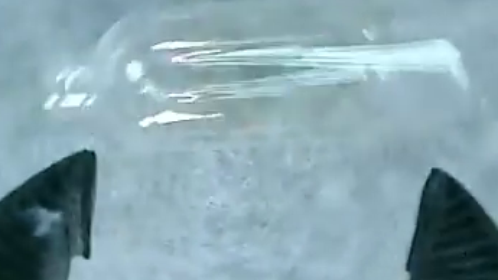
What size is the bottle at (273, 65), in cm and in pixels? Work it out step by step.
Physical size ~ 13.3 cm
Opposite edges: (55, 76), (460, 57)
Apparent size = sqrt((460 - 55)**2 + (76 - 57)**2) = 405 px
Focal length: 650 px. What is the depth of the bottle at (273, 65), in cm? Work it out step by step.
Depth = focal length * physical size / apparent size = 650 * 13.3 / 405 = 21.3 cm
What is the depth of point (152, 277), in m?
0.241
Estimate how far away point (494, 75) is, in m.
0.219
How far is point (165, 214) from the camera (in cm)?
23.0
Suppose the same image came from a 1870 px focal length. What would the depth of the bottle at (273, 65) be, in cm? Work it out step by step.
Depth = focal length * physical size / apparent size = 1870 * 13.3 / 405 = 61.4 cm
